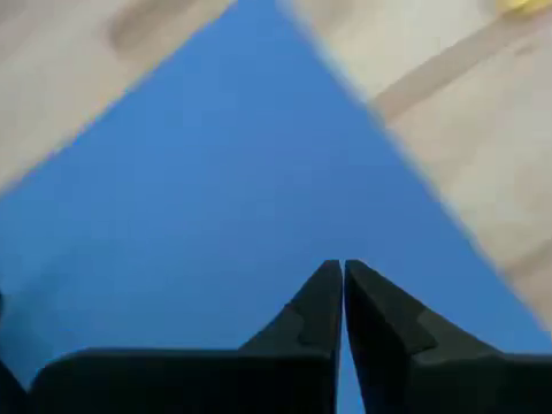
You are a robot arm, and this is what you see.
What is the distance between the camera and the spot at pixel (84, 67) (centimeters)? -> That's 21.4 centimeters.
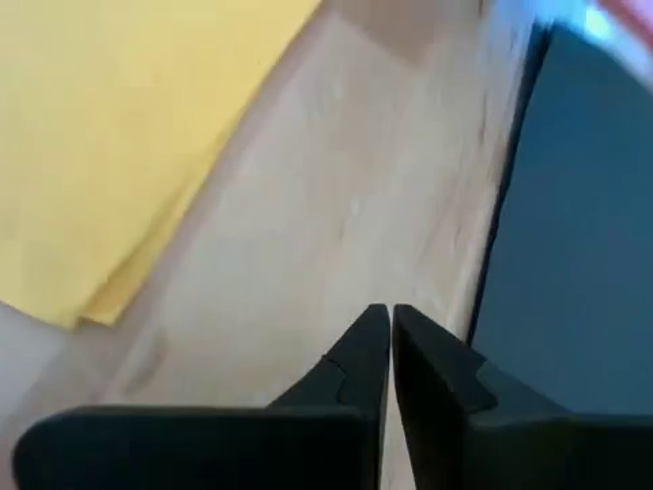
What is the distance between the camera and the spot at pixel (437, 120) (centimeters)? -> That's 20.0 centimeters.
